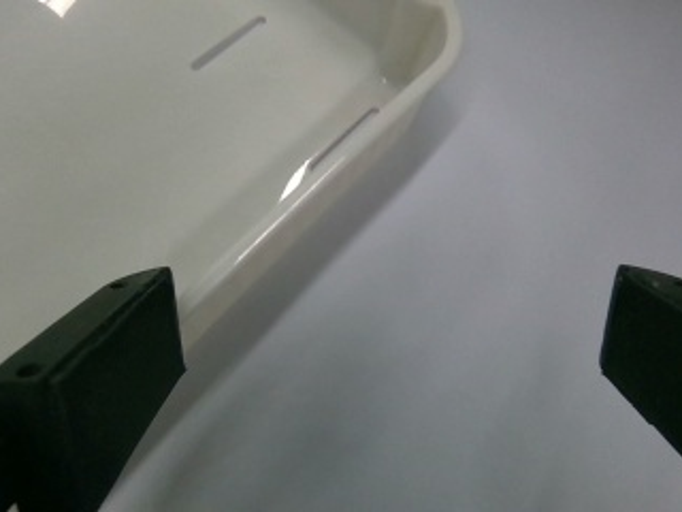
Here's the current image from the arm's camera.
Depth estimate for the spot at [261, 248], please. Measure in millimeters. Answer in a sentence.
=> From where the picture was taken, the spot at [261, 248] is about 138mm away.
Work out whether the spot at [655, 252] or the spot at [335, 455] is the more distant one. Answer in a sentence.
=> Of the spot at [655, 252] and the spot at [335, 455], the one with the larger depth is the spot at [655, 252].
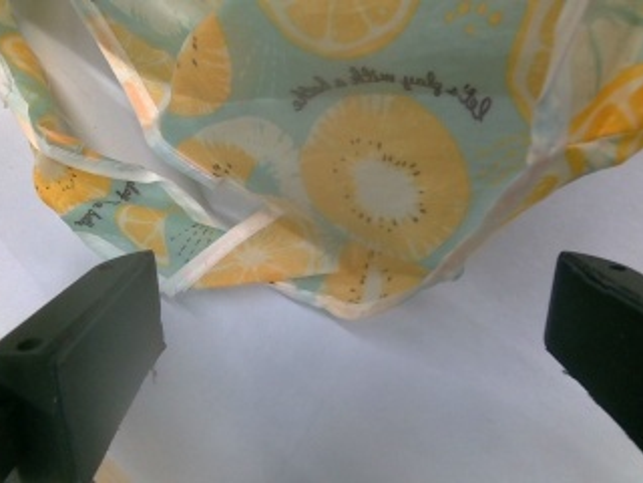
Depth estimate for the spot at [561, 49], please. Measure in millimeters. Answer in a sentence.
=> From where the picture was taken, the spot at [561, 49] is about 78mm away.
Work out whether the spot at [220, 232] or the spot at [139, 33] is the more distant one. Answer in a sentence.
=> Of the spot at [220, 232] and the spot at [139, 33], the one with the larger depth is the spot at [220, 232].
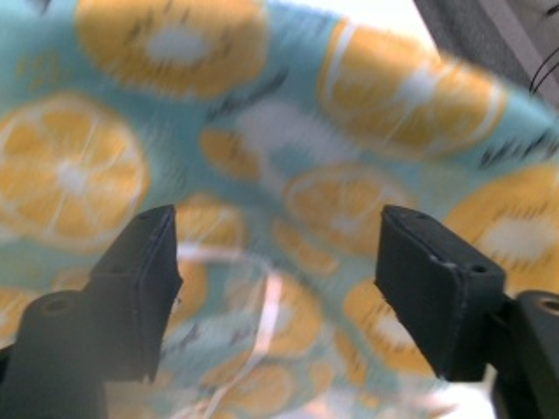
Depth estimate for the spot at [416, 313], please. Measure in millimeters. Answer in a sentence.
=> From where the picture was taken, the spot at [416, 313] is about 87mm away.
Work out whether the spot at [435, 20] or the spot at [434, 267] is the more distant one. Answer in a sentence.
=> Of the spot at [435, 20] and the spot at [434, 267], the one with the larger depth is the spot at [435, 20].
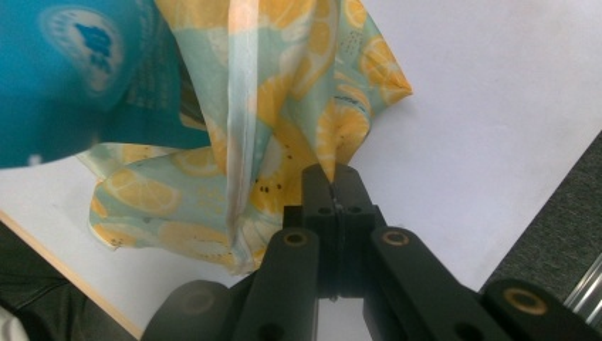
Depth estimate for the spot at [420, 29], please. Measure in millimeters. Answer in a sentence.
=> From where the picture was taken, the spot at [420, 29] is about 244mm away.
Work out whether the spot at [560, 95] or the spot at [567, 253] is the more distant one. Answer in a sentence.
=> Of the spot at [560, 95] and the spot at [567, 253], the one with the larger depth is the spot at [567, 253].
